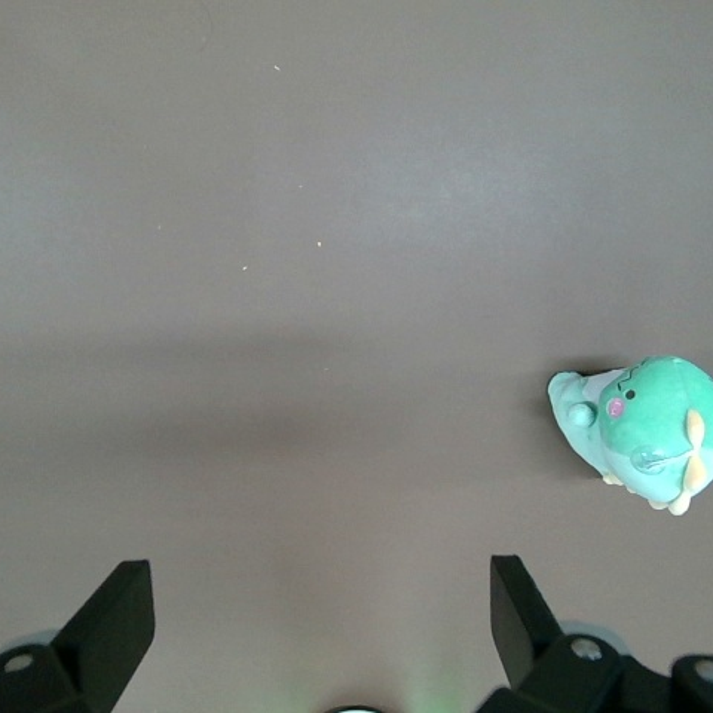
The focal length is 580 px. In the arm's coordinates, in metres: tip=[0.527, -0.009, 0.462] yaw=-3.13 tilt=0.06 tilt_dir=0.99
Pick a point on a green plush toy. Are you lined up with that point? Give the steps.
Green plush toy: at (645, 428)
Spot straight below the gripper: (361, 341)
Gap right in the picture ≈ 0.233 m
Gap up in the picture ≈ -0.050 m
Picture right, in the arm's axes = (cos(yaw), sin(yaw)) = (cos(-3.13), sin(-3.13)) = (-1.000, -0.012)
Picture up, in the arm's axes = (-sin(yaw), cos(yaw)) = (0.012, -1.000)
Move = gap right × picture right + gap up × picture up = 0.233 × (-1.000, -0.012) + (-0.050) × (0.012, -1.000) = (-0.234, 0.047) m
Goal = tip + move = (0.527, -0.009) + (-0.234, 0.047) = (0.293, 0.038) m
Distance to move = √((-0.234)² + 0.047²) = 0.239 m
Lined up (within 0.02 m)? 0.239 ≥ 0.02, so no
